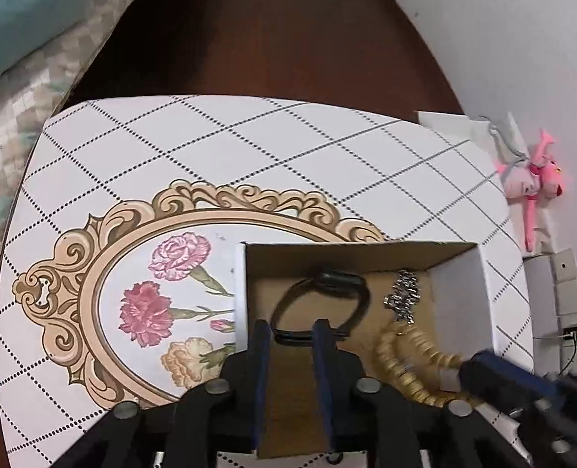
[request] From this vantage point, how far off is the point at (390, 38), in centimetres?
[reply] 117.5 cm
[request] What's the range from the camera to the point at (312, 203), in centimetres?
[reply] 25.8 cm
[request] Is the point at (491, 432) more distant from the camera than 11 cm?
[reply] no
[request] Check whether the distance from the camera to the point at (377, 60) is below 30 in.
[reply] no
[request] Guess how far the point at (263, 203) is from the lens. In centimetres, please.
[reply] 24.9 cm
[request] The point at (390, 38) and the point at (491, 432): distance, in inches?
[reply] 61.7 in
